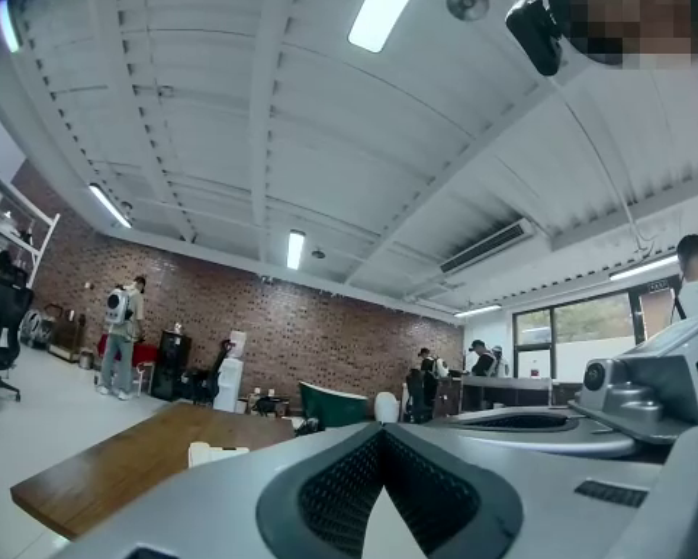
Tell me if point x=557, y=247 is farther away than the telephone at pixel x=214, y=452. yes
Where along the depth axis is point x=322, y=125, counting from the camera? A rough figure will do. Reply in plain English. Along the camera's viewing axis, point x=322, y=125 is 1.7 m out.
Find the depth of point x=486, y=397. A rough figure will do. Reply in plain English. Looking through the camera, point x=486, y=397 is about 1.3 m away.
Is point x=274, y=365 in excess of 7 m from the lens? no
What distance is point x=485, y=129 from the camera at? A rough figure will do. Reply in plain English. The depth at point x=485, y=129 is 1.4 m.
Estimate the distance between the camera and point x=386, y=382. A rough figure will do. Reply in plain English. Relative to the camera, point x=386, y=382 sits at a depth of 4.0 m.
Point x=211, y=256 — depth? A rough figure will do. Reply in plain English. Along the camera's viewing axis, point x=211, y=256 is 3.8 m out.
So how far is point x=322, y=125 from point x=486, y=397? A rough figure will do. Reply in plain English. distance from point x=322, y=125 to point x=486, y=397 is roughly 2.6 m
